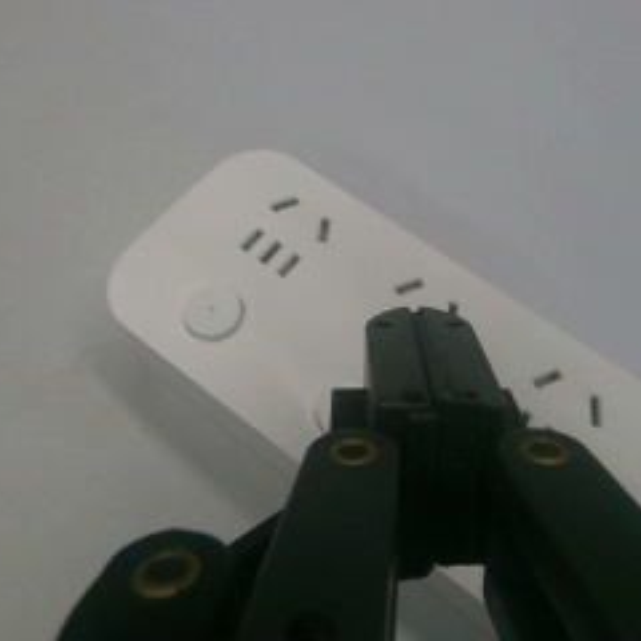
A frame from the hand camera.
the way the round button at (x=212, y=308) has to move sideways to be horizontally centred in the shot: right.
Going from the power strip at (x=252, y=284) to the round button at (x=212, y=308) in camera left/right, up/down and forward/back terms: 0.009 metres left, 0.006 metres down and 0.005 metres back.
